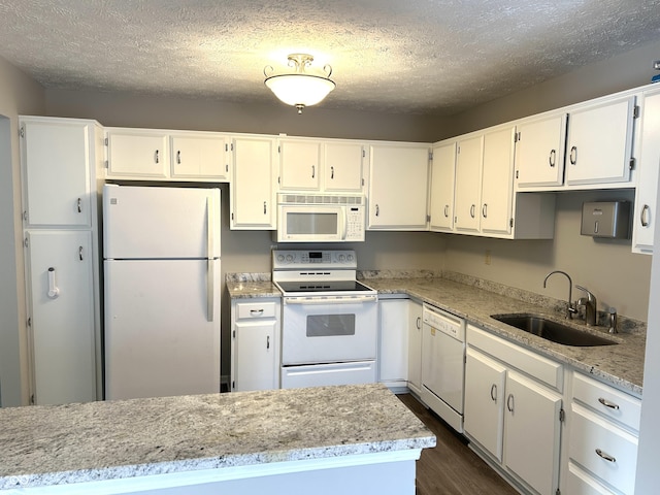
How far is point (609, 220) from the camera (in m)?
2.48
